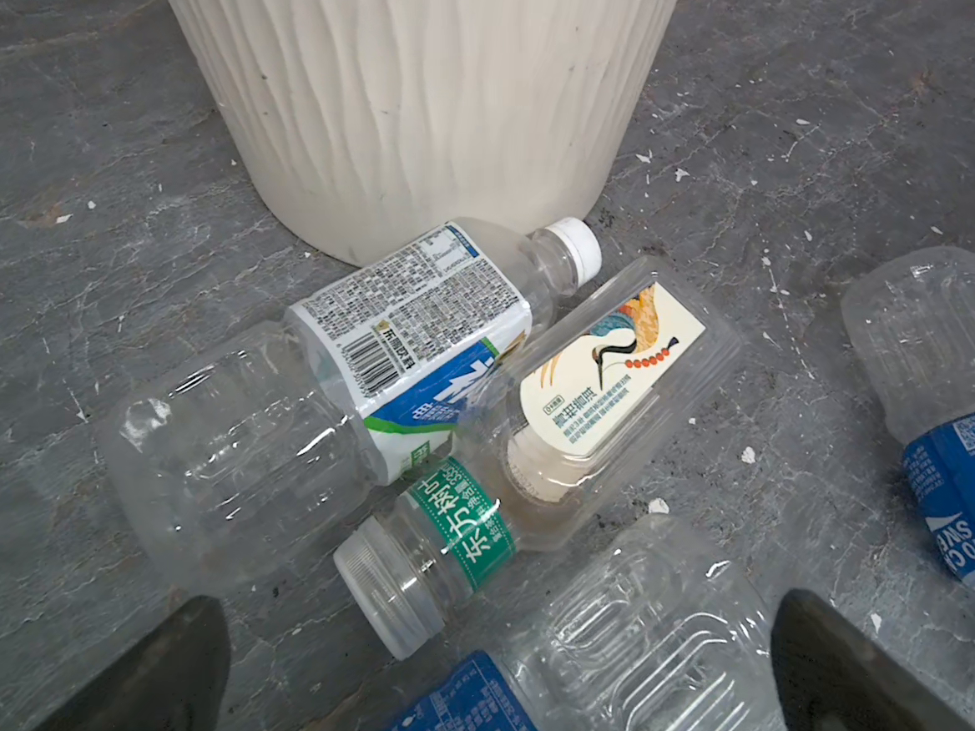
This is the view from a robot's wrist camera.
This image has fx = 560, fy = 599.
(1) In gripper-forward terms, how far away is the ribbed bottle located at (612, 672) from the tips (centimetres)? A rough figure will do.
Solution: 3 cm in the pointing direction.
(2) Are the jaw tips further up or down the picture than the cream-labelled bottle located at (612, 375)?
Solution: In the picture, the jaw tips appear further down.
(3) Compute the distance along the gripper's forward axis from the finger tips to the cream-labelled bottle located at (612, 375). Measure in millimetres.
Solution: 106 mm in the pointing direction.
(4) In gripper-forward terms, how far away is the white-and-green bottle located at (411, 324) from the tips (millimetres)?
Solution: 115 mm in the pointing direction.
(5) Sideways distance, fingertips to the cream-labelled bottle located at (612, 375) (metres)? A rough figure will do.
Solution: Around 0.04 m to the right.
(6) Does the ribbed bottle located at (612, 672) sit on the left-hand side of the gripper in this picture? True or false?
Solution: False
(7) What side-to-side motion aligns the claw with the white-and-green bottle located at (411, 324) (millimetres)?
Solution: Best guess: 29 mm to the left.
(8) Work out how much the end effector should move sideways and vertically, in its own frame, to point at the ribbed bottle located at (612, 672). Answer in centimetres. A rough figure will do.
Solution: It's 3 cm to the right and 6 cm down in the gripper's frame.
